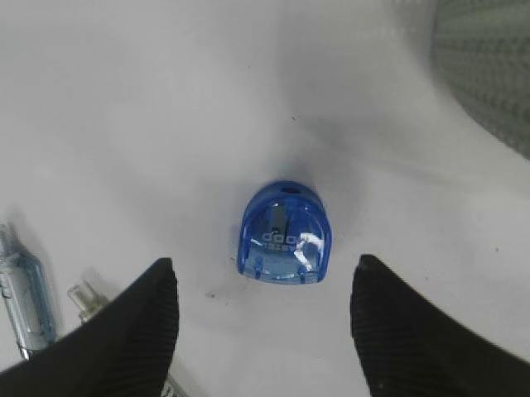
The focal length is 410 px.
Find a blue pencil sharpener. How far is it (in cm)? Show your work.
Pixel: (286, 231)
Opposite edges: (280, 283), (292, 182)
Size in the image = √((292 − 280)² + (283 − 182)²) = 102 px
Physical size ≈ 4.1 cm
Distance = focal length × physical size / size in the image = 410 × 4.1 / 102 = 16.5 cm
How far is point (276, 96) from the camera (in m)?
0.158
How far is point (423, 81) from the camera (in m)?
0.156
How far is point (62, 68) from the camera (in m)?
0.157
